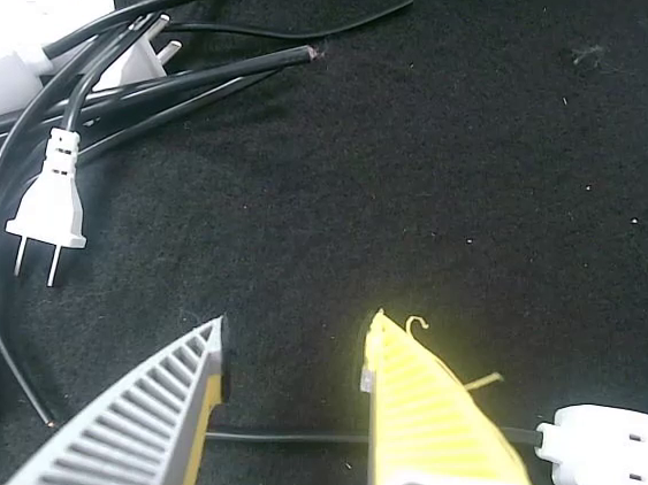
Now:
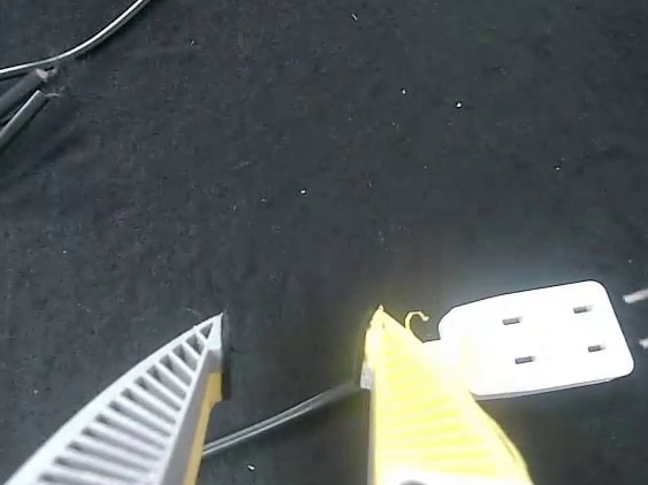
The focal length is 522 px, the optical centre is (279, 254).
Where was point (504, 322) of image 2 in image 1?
[630, 436]
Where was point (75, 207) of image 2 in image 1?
[265, 171]
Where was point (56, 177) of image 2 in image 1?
[257, 138]
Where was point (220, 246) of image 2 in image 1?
[380, 259]
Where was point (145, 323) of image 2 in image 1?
[295, 299]
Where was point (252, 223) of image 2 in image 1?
[415, 251]
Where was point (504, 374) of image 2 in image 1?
[611, 484]
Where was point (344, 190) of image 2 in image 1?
[507, 256]
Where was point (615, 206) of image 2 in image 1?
out of view
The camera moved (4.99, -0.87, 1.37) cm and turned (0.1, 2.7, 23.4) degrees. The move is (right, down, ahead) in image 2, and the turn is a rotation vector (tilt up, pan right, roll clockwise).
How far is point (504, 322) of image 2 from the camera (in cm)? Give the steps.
In image 1: (630, 436)
Lens distortion: small
Corrected for the turn = (630, 436) rotated by (-0.1, -2.7, -23.4) degrees = (638, 286)
Parallax in x = 638 - 504 = 134 px
Pixels from centre = 638 - 279 = 359 px
Depth = (focal length · move right - pixels from centre · move ahead) / parallax = (522 · 4.99 - 359 · 1.37) / 134 = (2604.78 - 491.83) / 134 = 2112.95 / 134 = 15.8 cm
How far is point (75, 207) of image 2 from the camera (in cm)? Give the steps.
In image 1: (265, 171)
Lens distortion: small
Corrected for the turn = (265, 171) rotated by (-0.1, -2.7, -23.4) degrees = (209, 189)
Parallax in x = 209 - 75 = 134 px
Pixels from centre = 209 - 279 = -70 px
Depth = (focal length · move right - pixels from centre · move ahead) / parallax = (522 · 4.99 - (-70) · 1.37) / 134 = (2604.78 - (-95.9)) / 134 = 2700.68 / 134 = 20.2 cm
